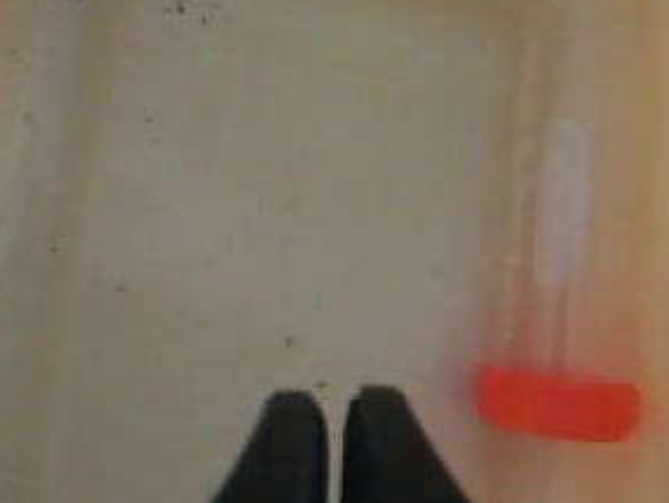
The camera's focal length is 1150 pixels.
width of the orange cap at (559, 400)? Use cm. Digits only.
1.5
